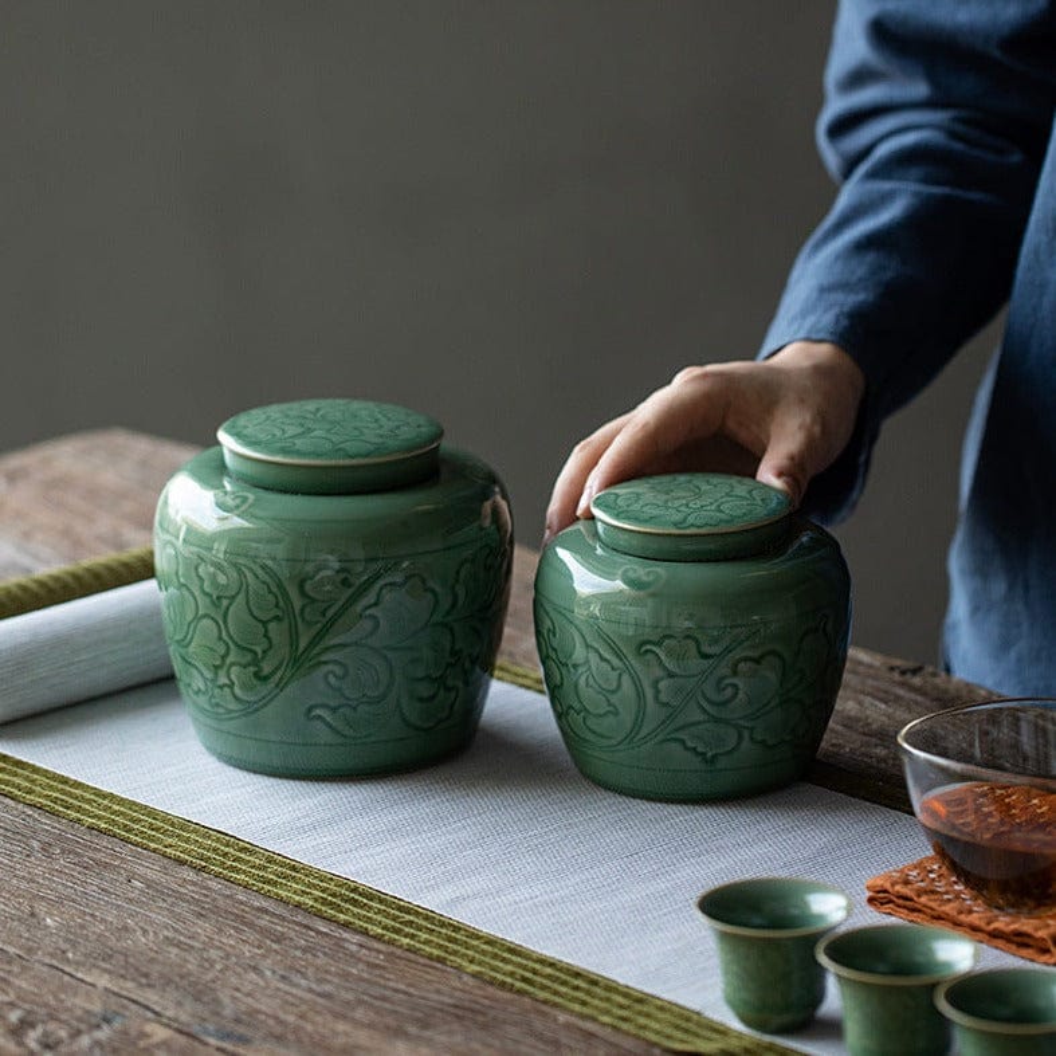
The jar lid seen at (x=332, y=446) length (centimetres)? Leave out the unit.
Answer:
9.9
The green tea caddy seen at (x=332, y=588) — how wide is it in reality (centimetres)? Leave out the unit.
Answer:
15.7
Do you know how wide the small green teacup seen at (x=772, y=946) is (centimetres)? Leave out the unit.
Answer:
5.9
